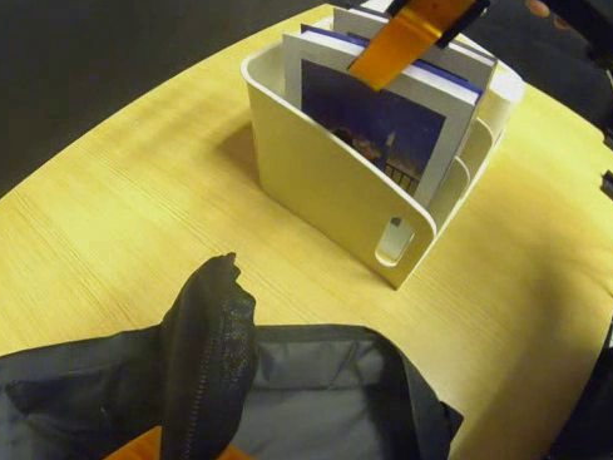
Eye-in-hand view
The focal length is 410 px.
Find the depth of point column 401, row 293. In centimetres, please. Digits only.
47.4
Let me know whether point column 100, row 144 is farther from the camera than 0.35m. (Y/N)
Y
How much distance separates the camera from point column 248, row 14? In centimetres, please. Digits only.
70.3
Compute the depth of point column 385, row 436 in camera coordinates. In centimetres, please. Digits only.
36.4
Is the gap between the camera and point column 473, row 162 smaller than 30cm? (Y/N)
N
